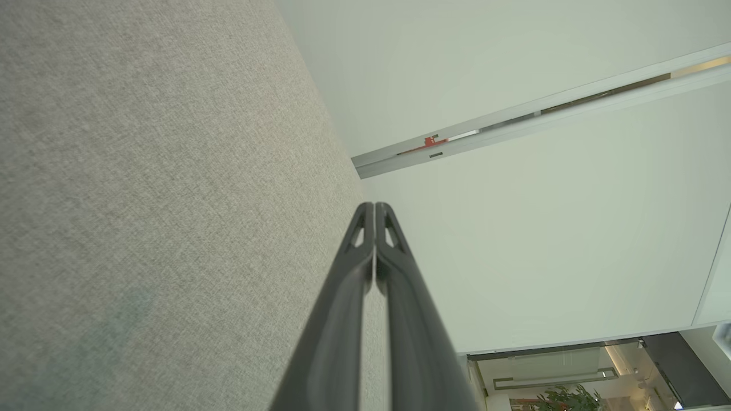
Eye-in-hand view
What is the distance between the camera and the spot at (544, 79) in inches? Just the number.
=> 24.1
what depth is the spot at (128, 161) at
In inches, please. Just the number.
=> 5.5
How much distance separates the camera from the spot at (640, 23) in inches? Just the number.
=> 20.7
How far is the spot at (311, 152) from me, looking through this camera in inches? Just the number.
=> 12.5
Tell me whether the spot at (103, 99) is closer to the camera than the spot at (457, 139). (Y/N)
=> Y
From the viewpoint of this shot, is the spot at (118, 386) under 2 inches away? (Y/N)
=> N
